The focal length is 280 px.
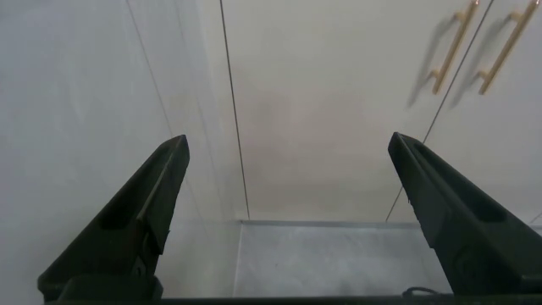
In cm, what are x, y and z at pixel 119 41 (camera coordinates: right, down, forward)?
(-11.8, -8.9, 21.4)

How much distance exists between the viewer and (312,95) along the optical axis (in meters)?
0.450

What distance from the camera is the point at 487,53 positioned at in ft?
1.298

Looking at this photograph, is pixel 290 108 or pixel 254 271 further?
pixel 254 271

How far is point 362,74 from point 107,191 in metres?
0.375

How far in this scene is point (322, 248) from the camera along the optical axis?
0.821 m

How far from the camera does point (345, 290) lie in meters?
0.750

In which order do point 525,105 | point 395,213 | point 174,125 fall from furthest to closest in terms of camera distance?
1. point 395,213
2. point 525,105
3. point 174,125

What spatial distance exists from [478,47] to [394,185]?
0.303 m

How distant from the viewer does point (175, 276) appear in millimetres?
345

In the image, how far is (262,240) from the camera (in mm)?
836

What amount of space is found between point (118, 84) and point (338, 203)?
0.541 metres

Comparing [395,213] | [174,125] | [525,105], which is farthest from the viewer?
[395,213]

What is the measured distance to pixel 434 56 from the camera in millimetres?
401

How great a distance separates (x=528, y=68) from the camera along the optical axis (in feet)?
1.345

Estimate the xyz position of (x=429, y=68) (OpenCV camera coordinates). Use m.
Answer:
(0.240, -0.133, 0.413)

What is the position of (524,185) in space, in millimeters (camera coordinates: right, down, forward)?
(544, 63, 586)

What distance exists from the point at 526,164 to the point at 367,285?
1.532ft

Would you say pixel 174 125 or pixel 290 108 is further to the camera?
pixel 290 108

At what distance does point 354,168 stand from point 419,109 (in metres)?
0.165

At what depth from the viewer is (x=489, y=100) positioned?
1.473 feet

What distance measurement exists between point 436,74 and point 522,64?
12.2cm

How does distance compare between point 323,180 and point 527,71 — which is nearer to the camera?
point 527,71
